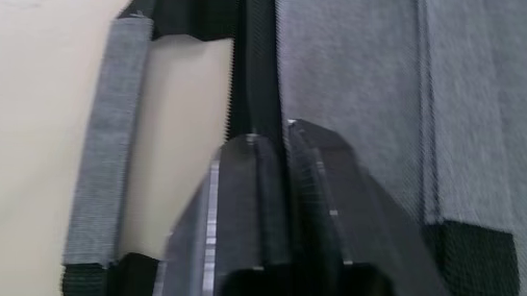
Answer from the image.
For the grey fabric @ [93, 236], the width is 1.3 centimeters.
